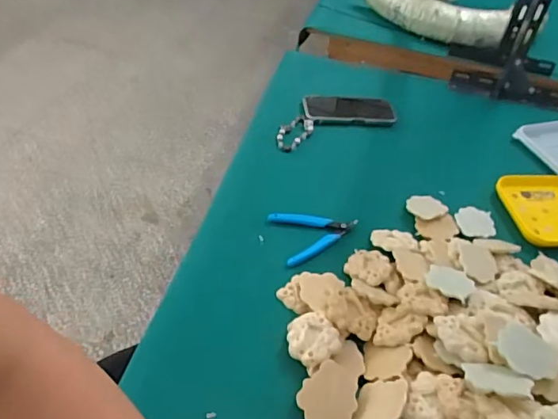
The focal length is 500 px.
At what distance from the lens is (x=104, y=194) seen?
5.877 feet

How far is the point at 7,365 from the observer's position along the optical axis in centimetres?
28.7

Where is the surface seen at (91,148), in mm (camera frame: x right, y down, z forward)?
(-721, -235, 1949)

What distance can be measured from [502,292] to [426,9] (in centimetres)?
84.1

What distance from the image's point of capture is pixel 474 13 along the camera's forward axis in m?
1.174

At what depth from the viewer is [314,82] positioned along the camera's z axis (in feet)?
3.192

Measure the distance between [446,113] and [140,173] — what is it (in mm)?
1253

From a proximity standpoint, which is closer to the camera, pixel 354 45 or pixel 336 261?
pixel 336 261

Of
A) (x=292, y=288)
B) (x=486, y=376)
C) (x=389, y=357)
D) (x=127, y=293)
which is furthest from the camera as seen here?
(x=127, y=293)

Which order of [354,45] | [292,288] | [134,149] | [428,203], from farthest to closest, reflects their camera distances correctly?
[134,149] > [354,45] > [428,203] > [292,288]

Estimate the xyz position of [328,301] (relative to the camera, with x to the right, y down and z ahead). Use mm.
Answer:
(57, 107, 583)

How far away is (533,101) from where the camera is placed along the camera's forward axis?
39.33 inches

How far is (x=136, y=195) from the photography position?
1.797 meters

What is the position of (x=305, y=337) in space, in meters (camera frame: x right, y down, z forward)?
(0.029, 0.140, 0.545)

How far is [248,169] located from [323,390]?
38.3 cm

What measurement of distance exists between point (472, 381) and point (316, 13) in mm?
1082

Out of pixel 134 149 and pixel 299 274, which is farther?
pixel 134 149

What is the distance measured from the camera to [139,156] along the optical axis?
6.382ft

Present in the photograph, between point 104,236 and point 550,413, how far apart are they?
56.82 inches

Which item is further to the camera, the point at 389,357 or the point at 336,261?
the point at 336,261

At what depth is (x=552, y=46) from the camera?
123.4 cm

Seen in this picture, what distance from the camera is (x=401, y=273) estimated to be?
61.4 cm

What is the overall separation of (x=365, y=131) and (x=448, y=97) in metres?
0.226
